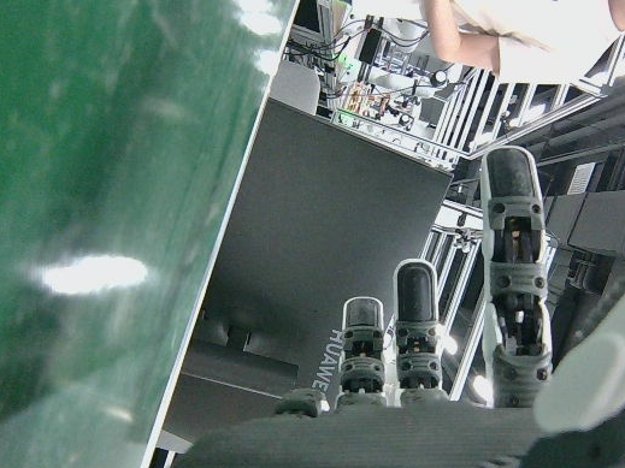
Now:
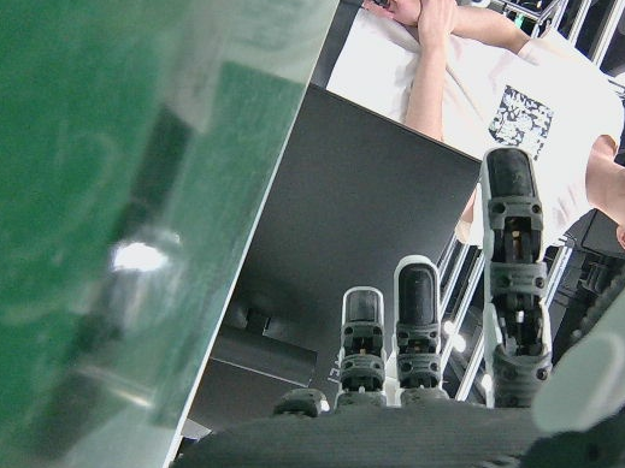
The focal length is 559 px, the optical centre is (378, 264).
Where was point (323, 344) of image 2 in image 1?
[304, 358]
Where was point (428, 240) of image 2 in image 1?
[401, 250]
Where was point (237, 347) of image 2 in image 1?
[218, 363]
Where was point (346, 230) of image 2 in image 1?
[321, 244]
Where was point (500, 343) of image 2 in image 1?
moved
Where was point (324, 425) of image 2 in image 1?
on the gripper
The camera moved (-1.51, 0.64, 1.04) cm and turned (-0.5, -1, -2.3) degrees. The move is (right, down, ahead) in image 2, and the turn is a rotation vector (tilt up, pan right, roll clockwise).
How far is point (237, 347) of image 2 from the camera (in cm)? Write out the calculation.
In image 1: (218, 363)
Lens distortion: small
Corrected for the turn = (218, 363) rotated by (0.5, 1, 2.3) degrees = (225, 351)
Shift in x = 225 - 237 = -12 px
Pixels from centre = 225 - 378 = -153 px
Depth = (focal length × move right - pixels from centre × move ahead) / shift = (559 × (-1.51) - (-153) × 1.04) / (-12) = (-844.09 - (-159.12)) / (-12) = -684.97 / (-12) = 57.1 cm
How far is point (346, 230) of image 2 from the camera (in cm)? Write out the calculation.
In image 1: (321, 244)
Lens distortion: small
Corrected for the turn = (321, 244) rotated by (0.5, 1, 2.3) degrees = (332, 237)
Shift in x = 332 - 346 = -14 px
Pixels from centre = 332 - 378 = -46 px
Depth = (focal length × move right - pixels from centre × move ahead) / shift = (559 × (-1.51) - (-46) × 1.04) / (-14) = (-844.09 - (-47.84)) / (-14) = -796.25 / (-14) = 56.9 cm
